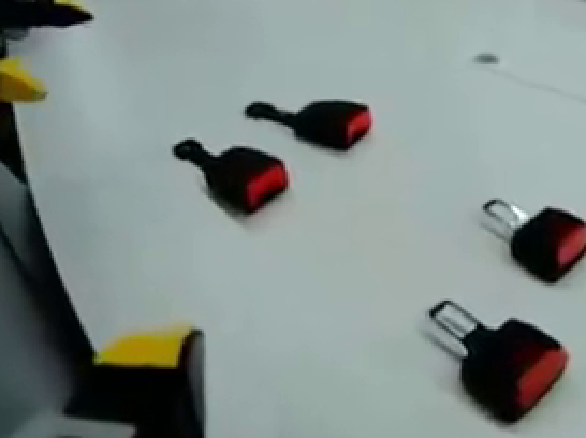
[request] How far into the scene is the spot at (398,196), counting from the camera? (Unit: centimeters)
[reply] 37.6 cm.
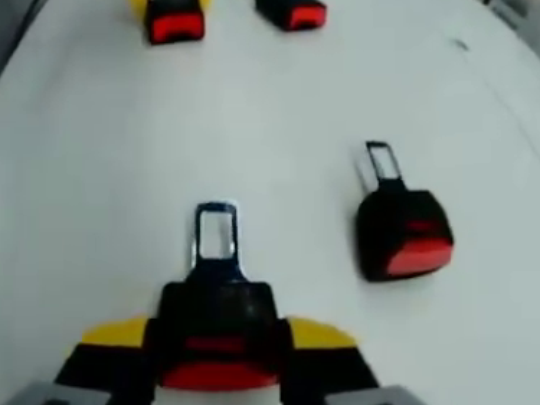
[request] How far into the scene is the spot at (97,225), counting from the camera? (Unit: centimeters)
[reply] 14.3 cm.
